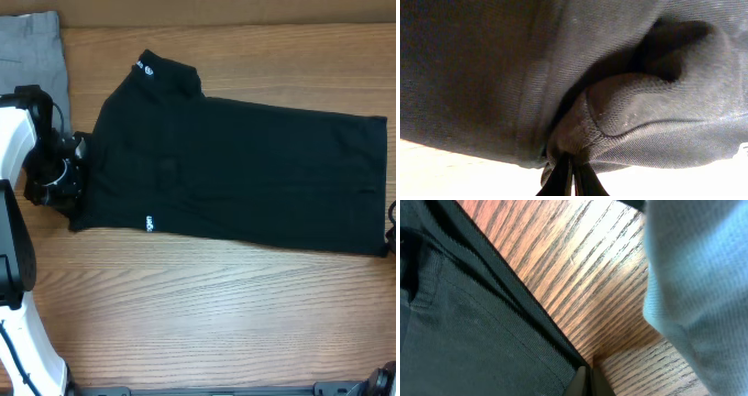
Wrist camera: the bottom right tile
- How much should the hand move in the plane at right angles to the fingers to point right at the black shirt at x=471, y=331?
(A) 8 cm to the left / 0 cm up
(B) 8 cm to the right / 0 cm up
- A
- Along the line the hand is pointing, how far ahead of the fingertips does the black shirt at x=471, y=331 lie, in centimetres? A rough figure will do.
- 3 cm.
